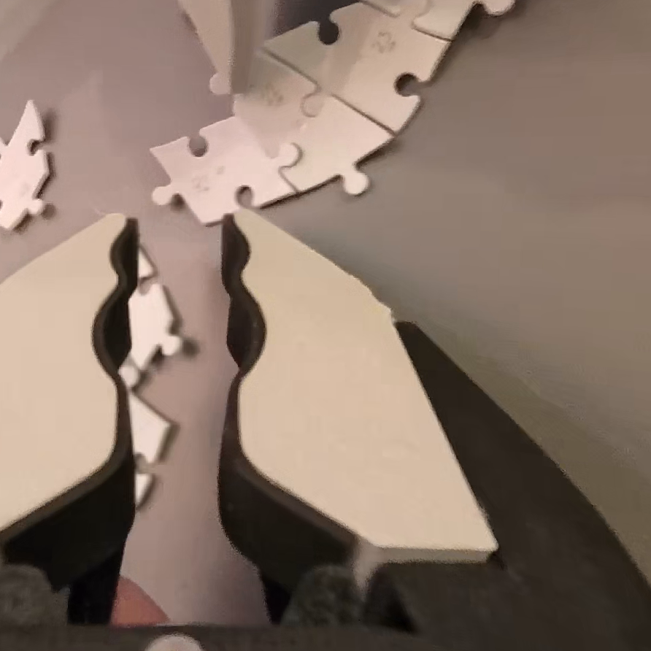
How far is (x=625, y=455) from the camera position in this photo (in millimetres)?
133

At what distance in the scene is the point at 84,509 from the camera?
0.215 ft

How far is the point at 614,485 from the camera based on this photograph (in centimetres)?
13.3

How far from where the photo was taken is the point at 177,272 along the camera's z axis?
15.9 centimetres

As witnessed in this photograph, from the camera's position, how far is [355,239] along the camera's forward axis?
0.148 m

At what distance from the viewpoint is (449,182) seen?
0.144 m

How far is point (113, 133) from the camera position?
168 millimetres

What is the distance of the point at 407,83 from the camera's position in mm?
148
